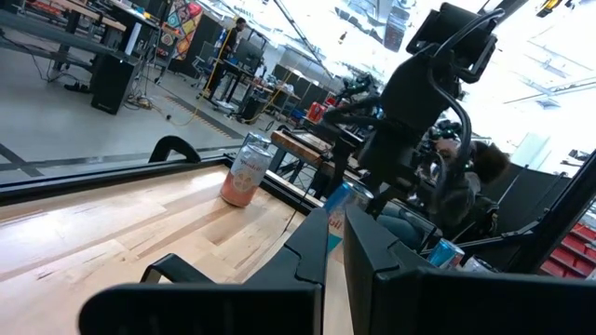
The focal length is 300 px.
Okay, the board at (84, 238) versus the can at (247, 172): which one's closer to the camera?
board
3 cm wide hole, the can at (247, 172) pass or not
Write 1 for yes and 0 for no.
0
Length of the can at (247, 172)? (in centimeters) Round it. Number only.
13
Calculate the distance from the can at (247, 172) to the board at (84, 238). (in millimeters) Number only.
295
